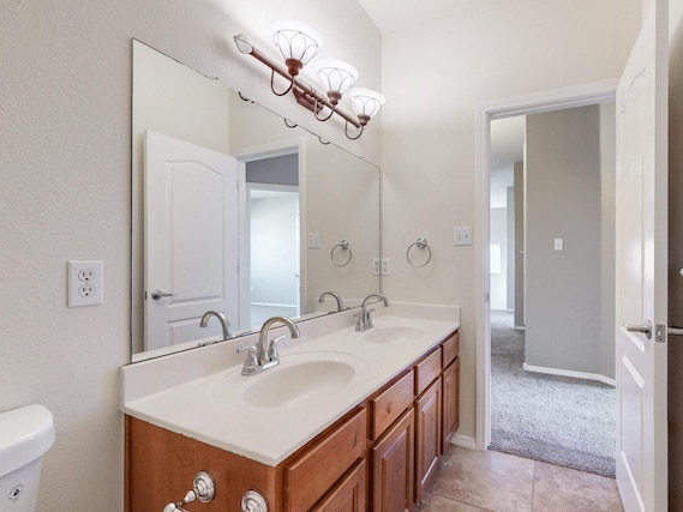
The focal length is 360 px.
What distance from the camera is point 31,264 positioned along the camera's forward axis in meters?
0.84

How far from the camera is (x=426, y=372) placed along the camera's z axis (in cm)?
160

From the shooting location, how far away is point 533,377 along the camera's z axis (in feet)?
10.6

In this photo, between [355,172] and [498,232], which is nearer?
[355,172]

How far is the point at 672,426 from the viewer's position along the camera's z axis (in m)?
1.30

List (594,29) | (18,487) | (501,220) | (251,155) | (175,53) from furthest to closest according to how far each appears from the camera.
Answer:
(501,220) > (594,29) > (251,155) > (175,53) > (18,487)

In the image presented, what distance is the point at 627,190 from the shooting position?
151 centimetres

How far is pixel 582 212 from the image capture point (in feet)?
10.4

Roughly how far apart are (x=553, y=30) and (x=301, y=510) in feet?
7.94

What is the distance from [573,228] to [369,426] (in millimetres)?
3008

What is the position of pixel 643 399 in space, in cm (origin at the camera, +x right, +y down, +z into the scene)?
(107, 51, 123)

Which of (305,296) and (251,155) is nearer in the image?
(251,155)

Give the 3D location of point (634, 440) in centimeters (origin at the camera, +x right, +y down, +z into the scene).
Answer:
(115, 72, 137)

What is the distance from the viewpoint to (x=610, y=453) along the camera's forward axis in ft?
6.51

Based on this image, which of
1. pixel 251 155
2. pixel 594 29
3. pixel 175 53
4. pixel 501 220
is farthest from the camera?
pixel 501 220

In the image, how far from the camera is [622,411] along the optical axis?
1598 millimetres

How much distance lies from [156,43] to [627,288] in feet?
6.48

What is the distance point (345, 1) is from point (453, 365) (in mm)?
2115

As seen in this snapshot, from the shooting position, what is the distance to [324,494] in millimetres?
898

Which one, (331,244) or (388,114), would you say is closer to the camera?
(331,244)

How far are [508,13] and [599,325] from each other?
2.62 metres

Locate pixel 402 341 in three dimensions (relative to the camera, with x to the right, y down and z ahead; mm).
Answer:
(343, 473, 1997)

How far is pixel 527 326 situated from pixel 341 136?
2.67m
